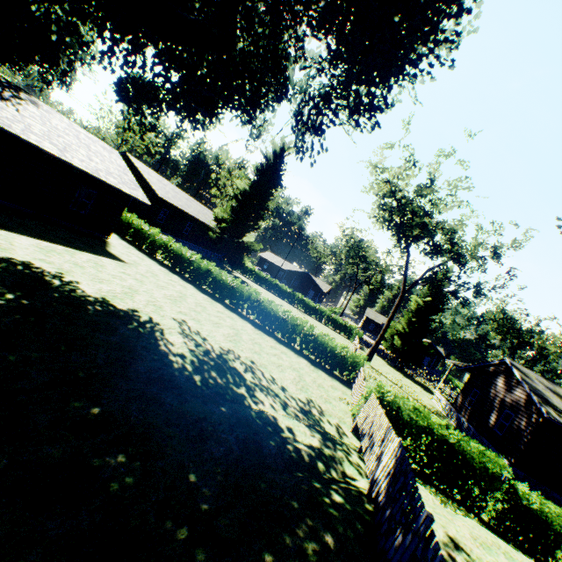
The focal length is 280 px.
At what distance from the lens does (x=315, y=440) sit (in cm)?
820

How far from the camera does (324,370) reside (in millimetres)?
17891

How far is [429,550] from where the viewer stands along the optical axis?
137 inches

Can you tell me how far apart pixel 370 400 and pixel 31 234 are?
16.3 m

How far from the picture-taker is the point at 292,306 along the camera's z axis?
141 feet

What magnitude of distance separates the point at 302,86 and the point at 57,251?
16418mm

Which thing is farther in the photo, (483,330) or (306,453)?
(483,330)

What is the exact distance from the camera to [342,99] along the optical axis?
39.4 ft

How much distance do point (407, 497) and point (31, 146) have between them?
20.5 m

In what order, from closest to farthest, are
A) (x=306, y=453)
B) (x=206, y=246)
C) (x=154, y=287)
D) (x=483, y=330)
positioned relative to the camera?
1. (x=306, y=453)
2. (x=154, y=287)
3. (x=206, y=246)
4. (x=483, y=330)

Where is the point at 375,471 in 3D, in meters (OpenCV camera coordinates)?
(2.17, 4.37, 6.46)

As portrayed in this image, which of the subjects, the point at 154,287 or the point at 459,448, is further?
the point at 154,287

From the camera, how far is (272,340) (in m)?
18.0

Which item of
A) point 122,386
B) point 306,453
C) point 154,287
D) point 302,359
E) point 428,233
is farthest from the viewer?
point 428,233

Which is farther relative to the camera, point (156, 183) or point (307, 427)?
point (156, 183)

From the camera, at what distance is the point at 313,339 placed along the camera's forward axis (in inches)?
737

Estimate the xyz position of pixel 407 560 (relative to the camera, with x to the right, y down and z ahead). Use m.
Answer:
(1.70, 3.75, 3.77)

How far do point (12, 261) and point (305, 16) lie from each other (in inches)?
548

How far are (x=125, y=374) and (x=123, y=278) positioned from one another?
8043 millimetres

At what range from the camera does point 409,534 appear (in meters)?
4.02

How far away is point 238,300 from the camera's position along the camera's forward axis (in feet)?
66.4

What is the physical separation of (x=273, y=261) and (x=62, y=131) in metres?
62.2

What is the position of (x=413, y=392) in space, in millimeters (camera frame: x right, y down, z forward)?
(12926, 10951, 27484)
